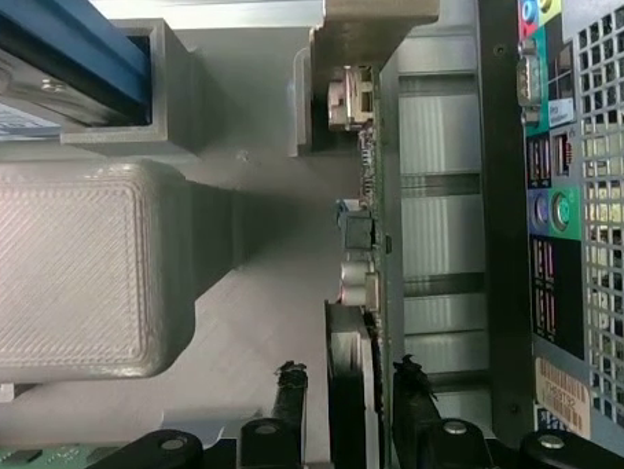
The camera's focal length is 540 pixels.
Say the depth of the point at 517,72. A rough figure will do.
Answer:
Roughly 190 mm.
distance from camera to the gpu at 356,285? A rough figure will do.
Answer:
Roughly 141 mm.
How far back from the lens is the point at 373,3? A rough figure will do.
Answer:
Roughly 86 mm.
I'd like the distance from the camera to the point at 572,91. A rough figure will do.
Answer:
Roughly 160 mm.
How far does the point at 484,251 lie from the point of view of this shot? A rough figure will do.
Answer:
Roughly 213 mm.
